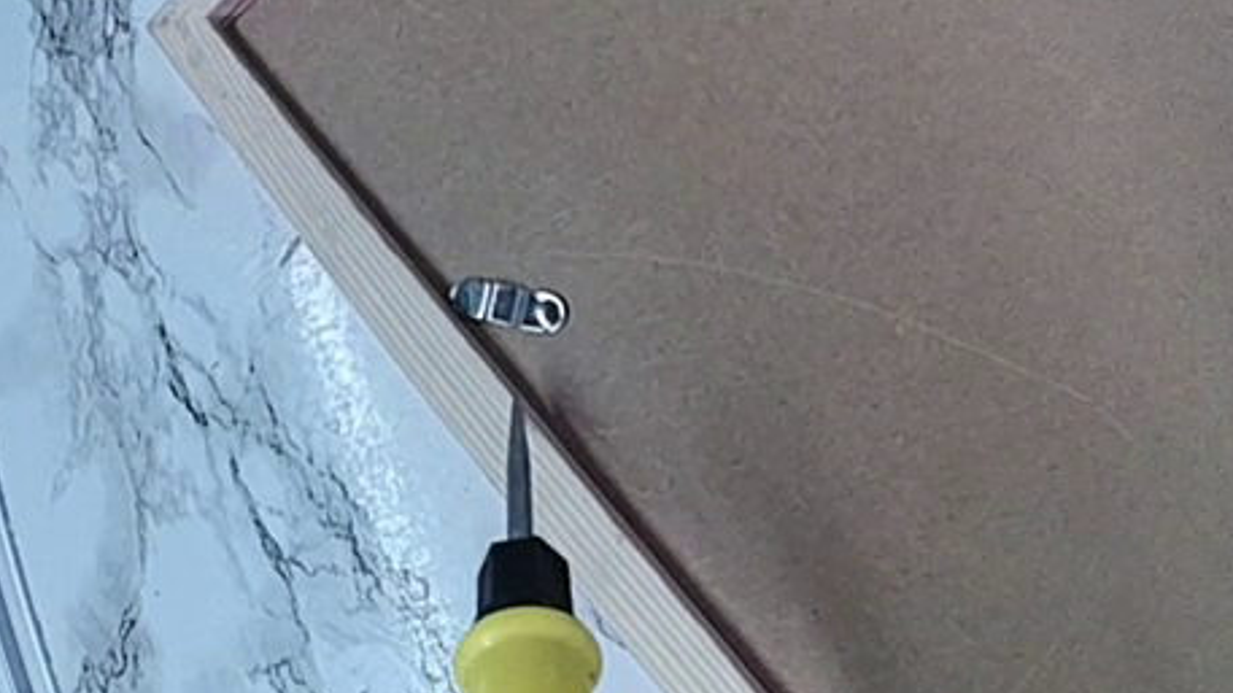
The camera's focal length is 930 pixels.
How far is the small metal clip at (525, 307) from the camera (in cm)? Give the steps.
True span ≈ 2.5 cm
Edges: (451, 293), (567, 316)
Span in pixels = √((567 − 451)² + (316 − 293)²) = 118 px
Distance = focal length × true span ÷ span in pixels = 930 × 2.5 ÷ 118 = 19.7 cm
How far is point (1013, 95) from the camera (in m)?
0.163
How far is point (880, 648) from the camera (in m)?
0.163
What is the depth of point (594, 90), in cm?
18.7
